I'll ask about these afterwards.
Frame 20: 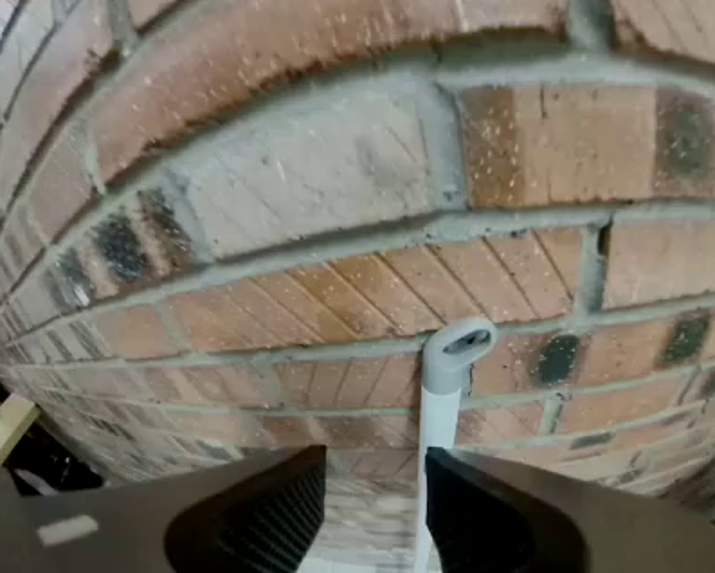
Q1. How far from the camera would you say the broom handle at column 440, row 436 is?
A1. 0.142 meters

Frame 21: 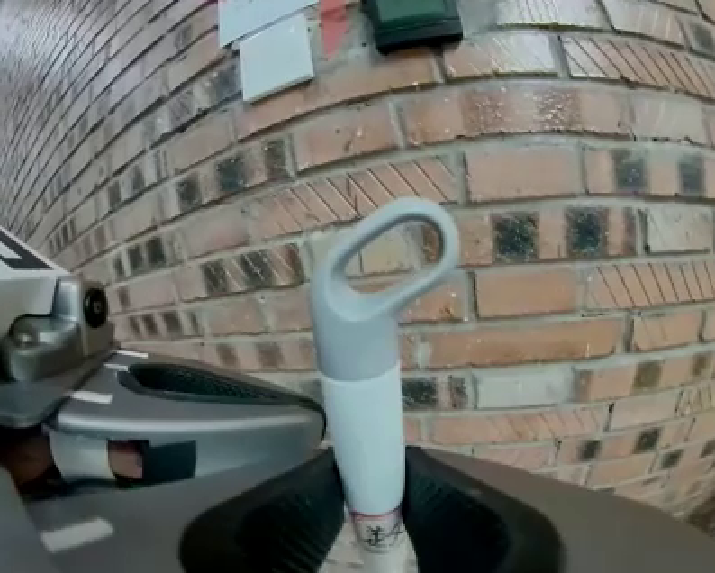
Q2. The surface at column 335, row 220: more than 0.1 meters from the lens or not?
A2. yes

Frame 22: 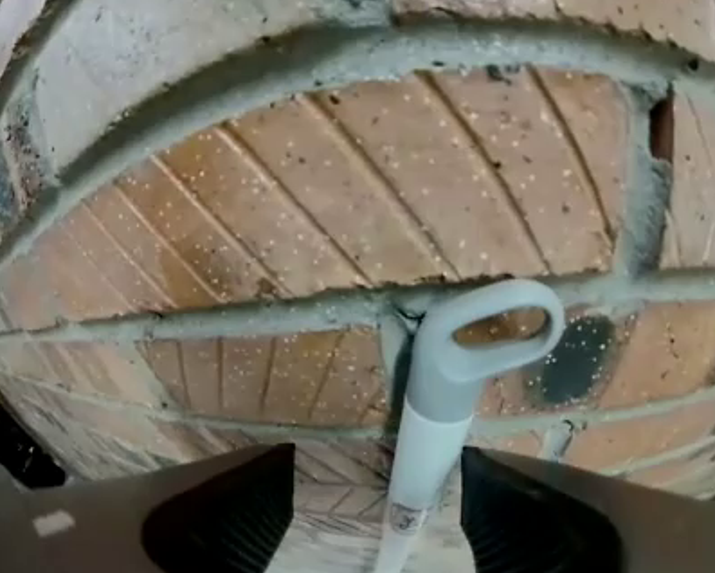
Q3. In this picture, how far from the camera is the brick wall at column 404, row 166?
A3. 0.056 meters

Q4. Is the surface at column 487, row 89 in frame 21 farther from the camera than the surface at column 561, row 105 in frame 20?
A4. yes

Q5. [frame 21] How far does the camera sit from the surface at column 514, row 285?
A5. 0.256 meters

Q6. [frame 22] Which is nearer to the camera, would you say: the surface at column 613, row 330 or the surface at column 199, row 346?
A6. the surface at column 613, row 330

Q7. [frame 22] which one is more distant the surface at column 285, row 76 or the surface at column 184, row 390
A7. the surface at column 184, row 390

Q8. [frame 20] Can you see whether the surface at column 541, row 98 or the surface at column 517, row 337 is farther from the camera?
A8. the surface at column 517, row 337

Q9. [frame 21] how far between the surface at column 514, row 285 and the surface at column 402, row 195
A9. 0.148 meters

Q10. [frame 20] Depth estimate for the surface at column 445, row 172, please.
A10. 0.098 meters

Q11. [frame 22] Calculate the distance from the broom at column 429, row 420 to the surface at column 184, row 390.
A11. 0.114 meters

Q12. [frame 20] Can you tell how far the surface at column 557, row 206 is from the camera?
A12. 0.093 meters

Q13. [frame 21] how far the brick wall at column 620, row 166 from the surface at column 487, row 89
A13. 0.156 meters

